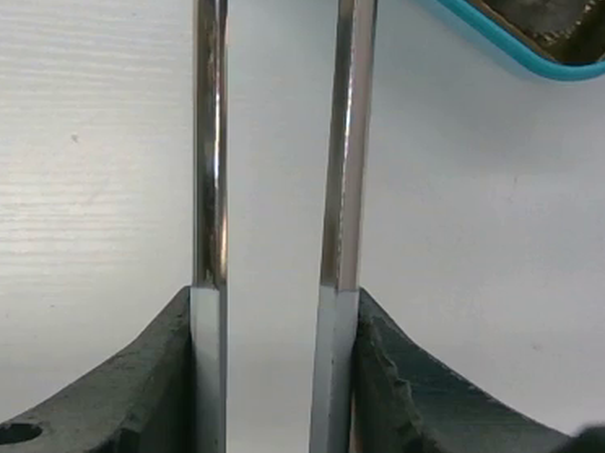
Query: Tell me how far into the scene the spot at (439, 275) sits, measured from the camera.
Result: Somewhere near 0.306 m.
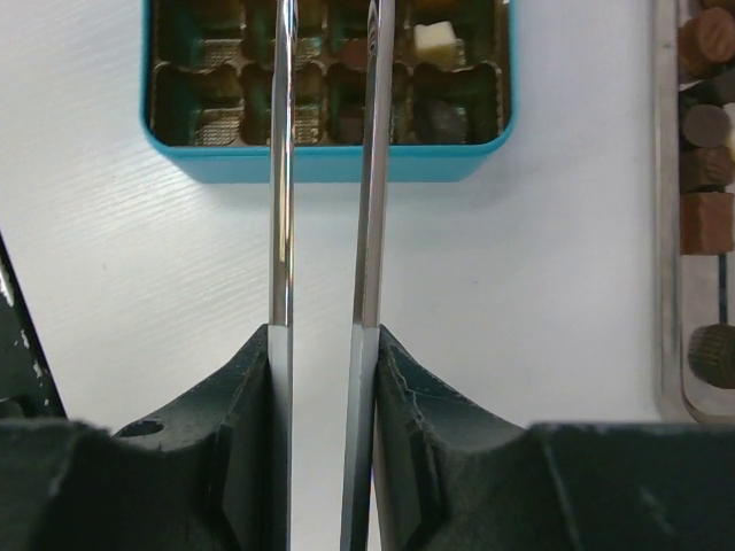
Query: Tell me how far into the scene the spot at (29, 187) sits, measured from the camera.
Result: Somewhere near 0.281 m.
